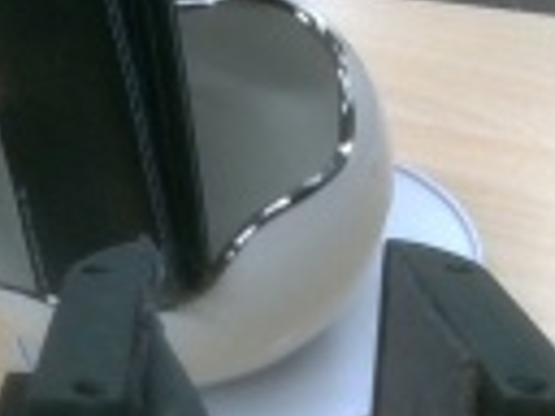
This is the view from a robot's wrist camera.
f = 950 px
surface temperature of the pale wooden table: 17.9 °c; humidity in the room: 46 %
Which one's further back, point [279, 106] or point [45, 28]?
Answer: point [279, 106]
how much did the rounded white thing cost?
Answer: can't tell from the photo
Quick one: depth of point [240, 166] in cm?
Answer: around 31.1cm
Need depth of point [171, 249] from the camera. I need it in cm.
Answer: around 22.4cm
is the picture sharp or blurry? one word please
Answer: blurry
What is the range offset of point [500, 127] behind the white bowl @ [305, 244] in cm?
Answer: around 17.4cm
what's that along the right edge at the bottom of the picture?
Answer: it's a dark gripper finger, likely part of the robot or hand-held tool.
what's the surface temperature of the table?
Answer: the table's surface temperature is 17.9 °c.
